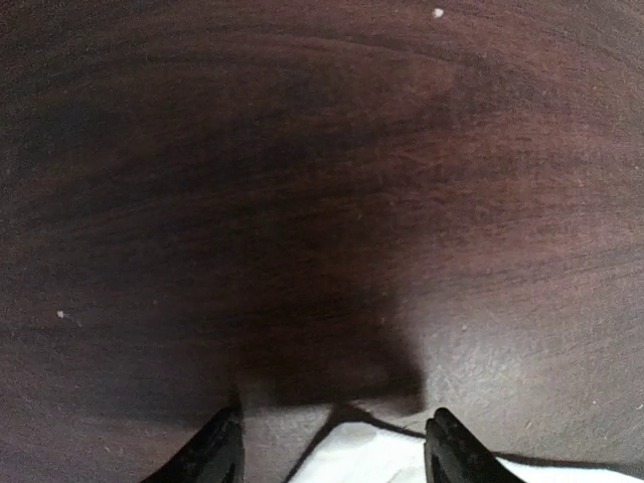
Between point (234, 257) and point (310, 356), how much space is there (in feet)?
0.112

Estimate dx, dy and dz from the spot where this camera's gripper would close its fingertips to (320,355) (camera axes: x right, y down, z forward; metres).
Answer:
(-0.004, -0.024, -0.002)

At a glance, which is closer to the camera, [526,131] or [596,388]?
[526,131]

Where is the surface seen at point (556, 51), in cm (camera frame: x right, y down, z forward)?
(7.2, -6.3, 7.8)

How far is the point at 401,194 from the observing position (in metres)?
0.084

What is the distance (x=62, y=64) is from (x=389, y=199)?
10.3 cm

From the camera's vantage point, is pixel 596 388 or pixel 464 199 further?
pixel 596 388

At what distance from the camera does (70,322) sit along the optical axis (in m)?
0.083

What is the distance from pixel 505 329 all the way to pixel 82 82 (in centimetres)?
14.6

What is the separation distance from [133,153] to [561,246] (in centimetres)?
12.9

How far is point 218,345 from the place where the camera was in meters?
0.088

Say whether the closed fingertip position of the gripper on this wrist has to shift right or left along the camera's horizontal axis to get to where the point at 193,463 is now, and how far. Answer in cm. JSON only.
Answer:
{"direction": "left", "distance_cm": 3.2}

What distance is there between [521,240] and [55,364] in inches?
6.16

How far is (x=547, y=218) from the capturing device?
8.9 centimetres

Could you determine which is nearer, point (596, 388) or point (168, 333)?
point (168, 333)

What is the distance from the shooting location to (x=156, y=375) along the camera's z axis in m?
0.089

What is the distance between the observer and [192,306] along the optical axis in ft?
0.280

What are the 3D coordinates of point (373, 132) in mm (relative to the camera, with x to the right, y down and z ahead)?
(11, -30, 80)

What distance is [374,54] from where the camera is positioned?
76 mm

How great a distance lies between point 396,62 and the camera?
77mm

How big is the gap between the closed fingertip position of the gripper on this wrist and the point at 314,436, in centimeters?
1.0

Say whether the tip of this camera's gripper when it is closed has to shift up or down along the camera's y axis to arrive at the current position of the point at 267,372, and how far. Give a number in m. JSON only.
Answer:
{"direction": "up", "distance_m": 0.019}

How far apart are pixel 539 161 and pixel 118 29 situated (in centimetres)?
12.7

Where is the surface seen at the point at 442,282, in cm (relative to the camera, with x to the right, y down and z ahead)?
(3.1, 0.8, 9.0)

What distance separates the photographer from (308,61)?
0.246 ft
